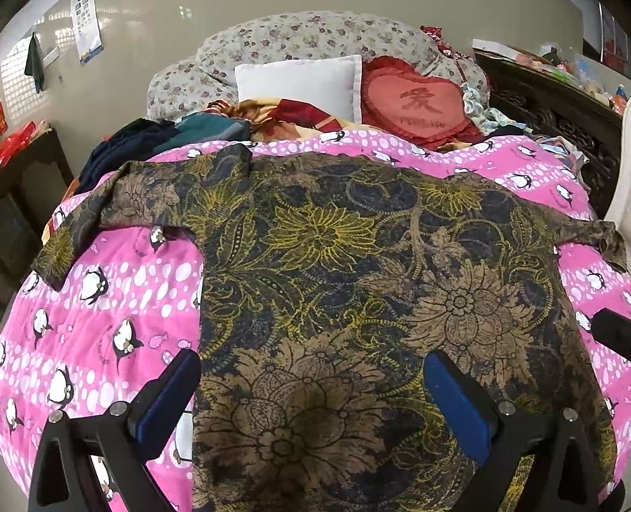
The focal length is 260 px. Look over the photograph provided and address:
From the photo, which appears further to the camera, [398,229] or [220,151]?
[220,151]

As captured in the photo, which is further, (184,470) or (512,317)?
(512,317)

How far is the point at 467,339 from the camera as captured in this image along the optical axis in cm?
19.7

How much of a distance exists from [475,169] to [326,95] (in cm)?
47.2

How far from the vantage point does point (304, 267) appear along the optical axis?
0.773 ft

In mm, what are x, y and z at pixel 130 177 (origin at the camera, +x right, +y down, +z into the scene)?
(-265, -119, 300)

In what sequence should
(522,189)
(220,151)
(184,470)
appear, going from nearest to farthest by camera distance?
(184,470) → (220,151) → (522,189)

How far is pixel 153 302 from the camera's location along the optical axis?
222 millimetres

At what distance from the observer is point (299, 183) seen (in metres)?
0.27

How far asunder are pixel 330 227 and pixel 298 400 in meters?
0.16

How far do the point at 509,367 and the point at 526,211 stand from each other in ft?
0.74

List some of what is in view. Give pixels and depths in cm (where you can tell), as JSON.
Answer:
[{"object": "white pillow", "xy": [302, 89], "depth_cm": 67.0}, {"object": "dark floral shirt", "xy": [349, 286], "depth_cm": 22.4}, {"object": "pink penguin quilt", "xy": [113, 312], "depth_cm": 21.8}, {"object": "floral bedding roll", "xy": [315, 42]}, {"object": "red heart cushion", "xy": [418, 102], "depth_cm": 66.9}]

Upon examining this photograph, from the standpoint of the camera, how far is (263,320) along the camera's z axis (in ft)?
0.67

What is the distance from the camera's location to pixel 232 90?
2.413ft

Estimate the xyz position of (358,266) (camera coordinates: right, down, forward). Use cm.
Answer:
(3.8, 0.9, 23.6)

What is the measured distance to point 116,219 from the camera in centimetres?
29.0

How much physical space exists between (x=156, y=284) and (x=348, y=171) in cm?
24.7

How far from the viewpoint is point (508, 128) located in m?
0.55
